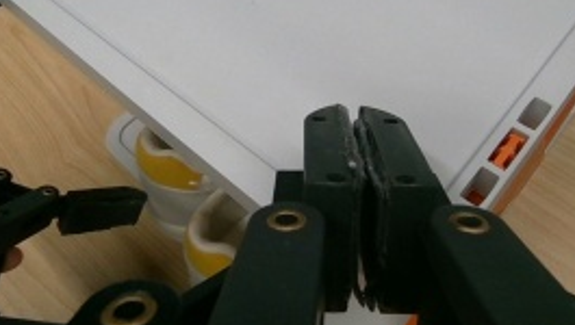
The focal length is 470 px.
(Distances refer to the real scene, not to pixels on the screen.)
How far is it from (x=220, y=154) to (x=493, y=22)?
8.8cm

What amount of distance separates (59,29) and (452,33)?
11.9 cm

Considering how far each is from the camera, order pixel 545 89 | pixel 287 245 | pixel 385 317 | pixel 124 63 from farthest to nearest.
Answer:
pixel 385 317
pixel 124 63
pixel 545 89
pixel 287 245

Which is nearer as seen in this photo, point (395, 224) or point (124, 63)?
point (395, 224)

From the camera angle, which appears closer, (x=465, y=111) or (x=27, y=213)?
(x=465, y=111)

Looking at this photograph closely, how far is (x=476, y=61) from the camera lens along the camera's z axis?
12.6 centimetres

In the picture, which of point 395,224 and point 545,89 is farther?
point 545,89

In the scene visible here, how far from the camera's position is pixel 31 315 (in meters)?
0.282

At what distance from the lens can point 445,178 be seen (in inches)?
4.22

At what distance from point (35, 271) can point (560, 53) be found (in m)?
0.300

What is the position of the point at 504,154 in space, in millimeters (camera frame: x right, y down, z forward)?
(51, -2, 108)

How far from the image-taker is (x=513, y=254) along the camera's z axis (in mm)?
60

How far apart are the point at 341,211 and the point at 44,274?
0.274 meters

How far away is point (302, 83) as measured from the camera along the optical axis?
0.129m

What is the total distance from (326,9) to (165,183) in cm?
13.2

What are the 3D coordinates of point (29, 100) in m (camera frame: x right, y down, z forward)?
(-0.196, -0.048, 0.366)

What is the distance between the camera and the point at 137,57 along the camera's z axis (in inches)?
5.54

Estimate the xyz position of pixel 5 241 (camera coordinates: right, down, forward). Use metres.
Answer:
(-0.114, 0.032, 0.199)

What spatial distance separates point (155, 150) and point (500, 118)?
16.4 centimetres

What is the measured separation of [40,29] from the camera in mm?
153

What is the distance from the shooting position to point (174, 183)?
0.236m

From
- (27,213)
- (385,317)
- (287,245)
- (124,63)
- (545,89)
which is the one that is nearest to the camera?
(287,245)

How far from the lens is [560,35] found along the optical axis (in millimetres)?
127
